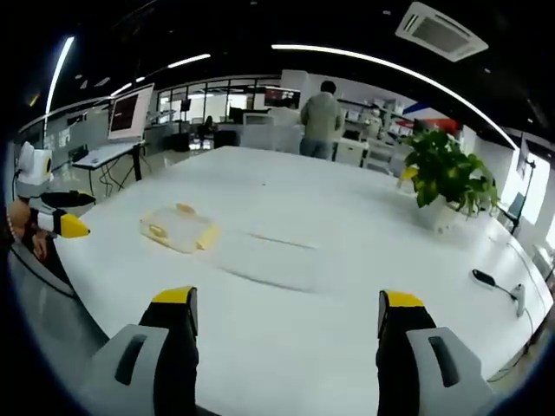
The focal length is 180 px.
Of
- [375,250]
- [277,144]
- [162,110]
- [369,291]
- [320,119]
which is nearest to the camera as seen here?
[369,291]

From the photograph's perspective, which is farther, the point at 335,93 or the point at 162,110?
the point at 162,110

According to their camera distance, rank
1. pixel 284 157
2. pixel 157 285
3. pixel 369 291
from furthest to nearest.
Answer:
pixel 284 157, pixel 369 291, pixel 157 285

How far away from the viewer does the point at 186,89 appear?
159.52 inches

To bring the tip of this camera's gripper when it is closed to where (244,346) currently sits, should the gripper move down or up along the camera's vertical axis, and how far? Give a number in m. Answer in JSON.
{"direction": "down", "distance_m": 0.108}

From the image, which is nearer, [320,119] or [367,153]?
[320,119]

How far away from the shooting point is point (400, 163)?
6.087 ft

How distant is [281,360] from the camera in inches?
6.35

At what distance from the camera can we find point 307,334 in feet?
0.645

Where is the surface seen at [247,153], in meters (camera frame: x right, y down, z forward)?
(-0.221, -0.341, 1.051)

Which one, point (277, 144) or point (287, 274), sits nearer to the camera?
point (287, 274)

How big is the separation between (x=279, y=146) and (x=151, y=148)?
436.1 centimetres

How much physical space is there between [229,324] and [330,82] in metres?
3.087

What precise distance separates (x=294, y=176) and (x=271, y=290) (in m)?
0.559

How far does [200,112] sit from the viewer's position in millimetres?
4299

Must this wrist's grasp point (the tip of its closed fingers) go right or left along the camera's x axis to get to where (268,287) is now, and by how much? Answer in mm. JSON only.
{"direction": "left", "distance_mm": 36}

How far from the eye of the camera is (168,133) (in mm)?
3991

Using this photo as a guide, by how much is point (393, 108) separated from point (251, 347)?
6062 mm

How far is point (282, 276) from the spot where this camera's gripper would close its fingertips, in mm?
167

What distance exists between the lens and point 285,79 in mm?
4153

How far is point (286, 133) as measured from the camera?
1518mm

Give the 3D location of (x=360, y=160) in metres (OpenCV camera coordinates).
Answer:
(1.407, -0.925, 3.110)

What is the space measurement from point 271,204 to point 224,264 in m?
0.247

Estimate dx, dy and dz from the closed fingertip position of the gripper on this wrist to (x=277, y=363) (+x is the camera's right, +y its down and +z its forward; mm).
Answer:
(-20, 122, 30)

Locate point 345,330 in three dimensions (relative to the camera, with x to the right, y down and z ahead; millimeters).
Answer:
(84, 165, 202)

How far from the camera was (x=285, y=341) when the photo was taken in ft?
0.610

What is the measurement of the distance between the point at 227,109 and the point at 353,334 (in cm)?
537.5
